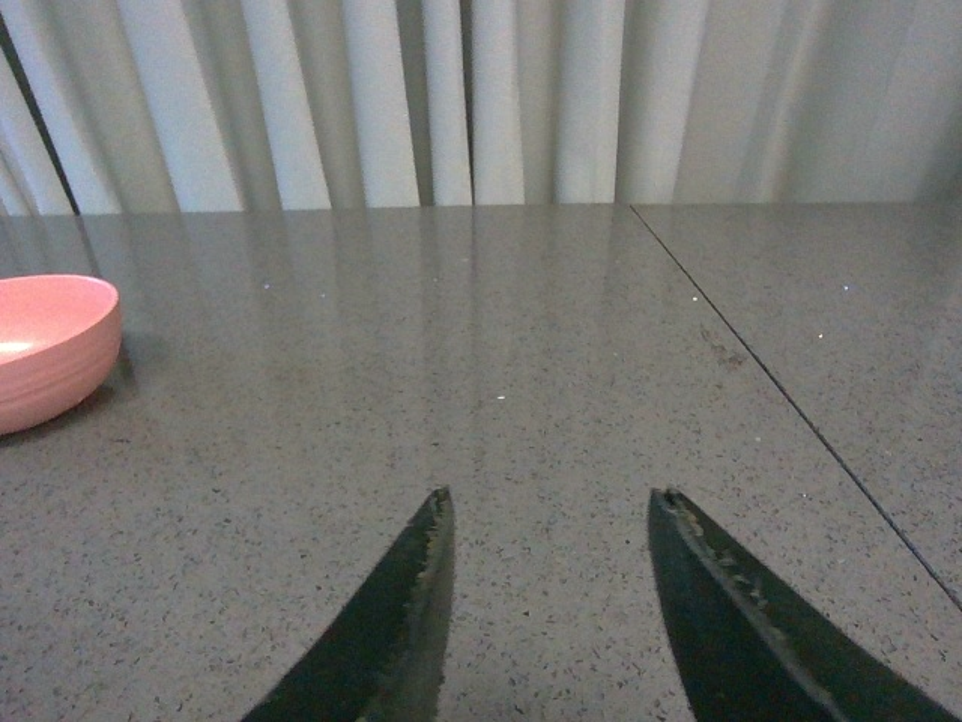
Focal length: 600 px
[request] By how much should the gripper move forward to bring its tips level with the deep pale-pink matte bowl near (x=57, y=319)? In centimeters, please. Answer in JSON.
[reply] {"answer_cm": 28.3}
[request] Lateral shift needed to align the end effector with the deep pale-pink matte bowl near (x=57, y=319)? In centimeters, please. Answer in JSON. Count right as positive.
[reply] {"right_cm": -29.3}
